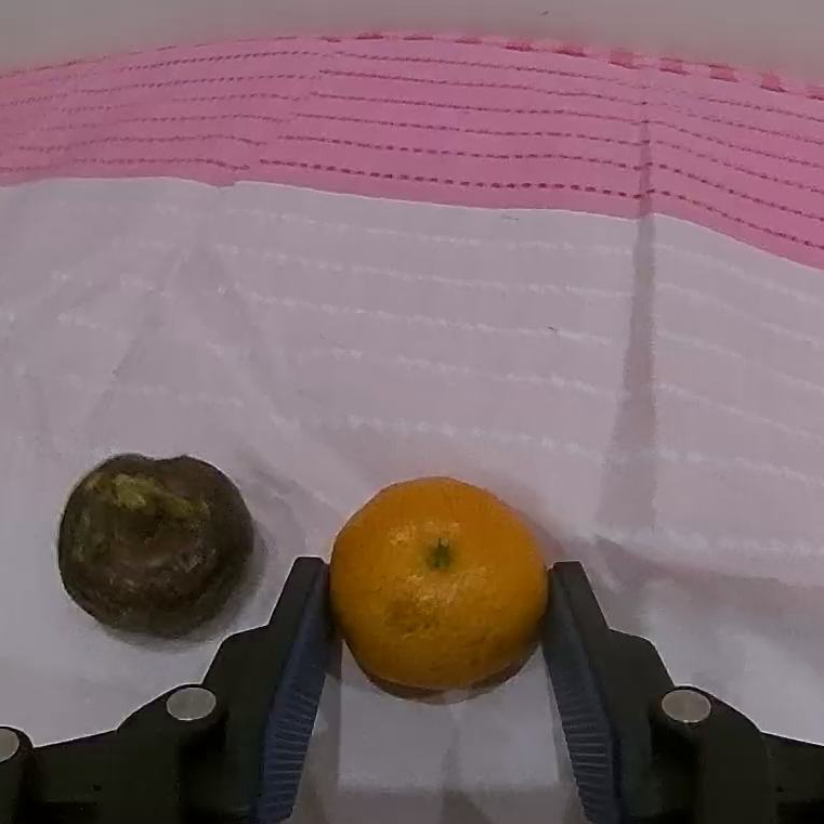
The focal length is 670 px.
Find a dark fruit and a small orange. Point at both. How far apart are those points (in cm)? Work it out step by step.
Dark fruit: pixel (152, 534), depth ≈ 12.0 cm
Small orange: pixel (434, 569), depth ≈ 10.1 cm
Difference across the image ≈ 5.4 cm
Depth difference = 12.0 - 10.1 = 1.9 cm
Straight-line distance = √(difference across the image² + depth difference²) = √(5.4² + 1.9²) = 5.7 cm
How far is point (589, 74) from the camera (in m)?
0.286
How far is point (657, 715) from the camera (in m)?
0.074
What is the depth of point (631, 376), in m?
0.169
